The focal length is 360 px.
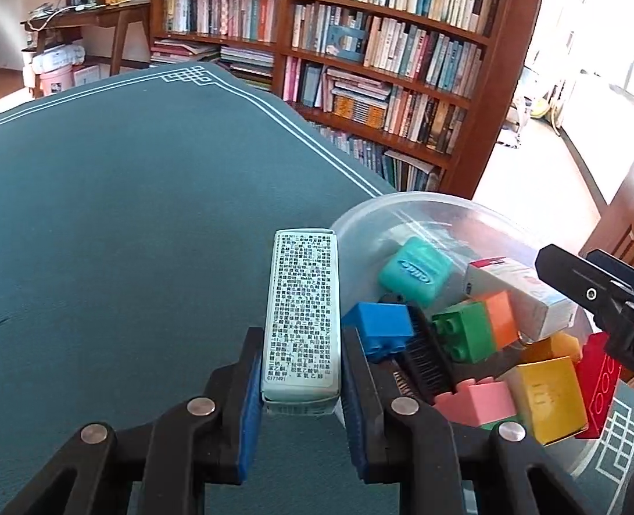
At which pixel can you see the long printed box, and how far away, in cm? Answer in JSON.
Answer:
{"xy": [303, 318], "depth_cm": 11.1}

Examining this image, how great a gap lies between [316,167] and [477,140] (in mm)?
1270

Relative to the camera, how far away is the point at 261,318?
0.204m

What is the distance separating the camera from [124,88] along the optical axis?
1.314 ft

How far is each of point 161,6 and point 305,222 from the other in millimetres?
1821

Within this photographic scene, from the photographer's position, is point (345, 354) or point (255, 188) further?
point (255, 188)

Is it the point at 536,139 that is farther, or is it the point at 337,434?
the point at 536,139

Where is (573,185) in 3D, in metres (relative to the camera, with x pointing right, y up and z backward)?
(2.169, 0.577, -2.393)

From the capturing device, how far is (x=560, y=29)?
2853 millimetres

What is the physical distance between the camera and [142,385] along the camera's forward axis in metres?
0.160

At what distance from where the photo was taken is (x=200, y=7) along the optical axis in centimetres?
133.3

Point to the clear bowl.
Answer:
(365, 213)

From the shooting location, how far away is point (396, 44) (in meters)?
1.127

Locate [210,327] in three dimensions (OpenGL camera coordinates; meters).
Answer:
(-0.060, -0.040, -0.192)

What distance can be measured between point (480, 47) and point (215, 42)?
113.1cm

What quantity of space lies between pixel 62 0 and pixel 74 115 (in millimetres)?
2523

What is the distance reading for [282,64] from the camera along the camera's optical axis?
1336 millimetres

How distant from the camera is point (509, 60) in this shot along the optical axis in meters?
1.062

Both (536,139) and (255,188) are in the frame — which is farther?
(536,139)
